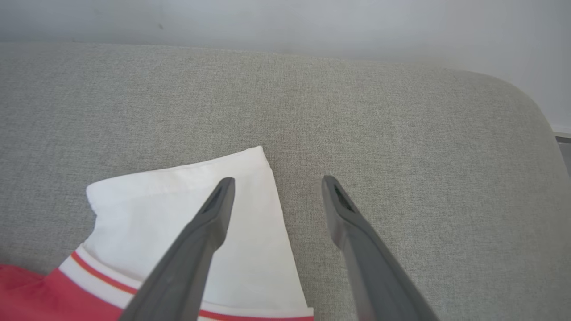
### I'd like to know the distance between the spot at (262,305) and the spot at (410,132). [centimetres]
17.9 cm

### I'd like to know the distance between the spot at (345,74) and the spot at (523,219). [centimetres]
19.7 cm

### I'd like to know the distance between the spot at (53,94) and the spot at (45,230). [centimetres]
12.2 cm

